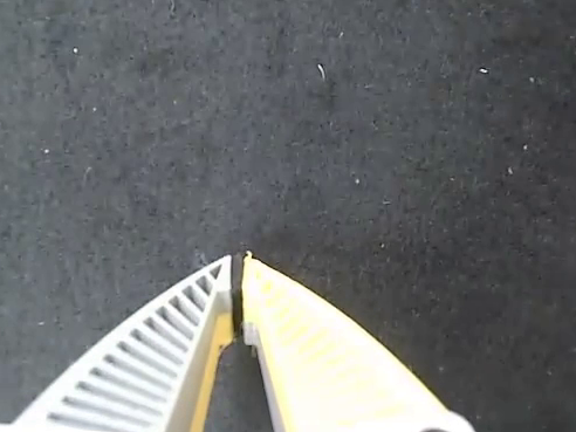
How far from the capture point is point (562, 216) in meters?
0.141

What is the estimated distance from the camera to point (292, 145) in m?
0.140

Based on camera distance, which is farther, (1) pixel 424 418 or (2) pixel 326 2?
(2) pixel 326 2

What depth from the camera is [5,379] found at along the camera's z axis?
0.449 ft

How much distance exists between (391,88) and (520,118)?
0.034m

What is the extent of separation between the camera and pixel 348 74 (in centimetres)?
14.2

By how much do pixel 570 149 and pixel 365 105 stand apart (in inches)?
2.13

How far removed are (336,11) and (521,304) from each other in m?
0.090

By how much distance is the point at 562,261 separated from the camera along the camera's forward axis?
0.140m

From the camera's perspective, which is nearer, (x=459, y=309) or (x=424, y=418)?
(x=424, y=418)

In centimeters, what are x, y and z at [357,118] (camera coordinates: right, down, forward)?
(1.8, -2.6, 14.1)

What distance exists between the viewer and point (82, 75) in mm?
141

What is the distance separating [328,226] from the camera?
140 mm

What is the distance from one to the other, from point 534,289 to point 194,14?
115 mm

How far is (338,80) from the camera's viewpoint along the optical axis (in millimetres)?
141

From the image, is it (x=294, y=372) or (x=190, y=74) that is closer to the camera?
(x=294, y=372)

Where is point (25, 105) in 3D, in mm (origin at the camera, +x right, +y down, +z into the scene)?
(-71, -30, 140)

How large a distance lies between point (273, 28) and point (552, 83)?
7.5cm

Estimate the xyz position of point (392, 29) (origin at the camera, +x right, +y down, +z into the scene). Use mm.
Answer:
(28, -50, 142)

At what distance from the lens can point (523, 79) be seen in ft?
0.467
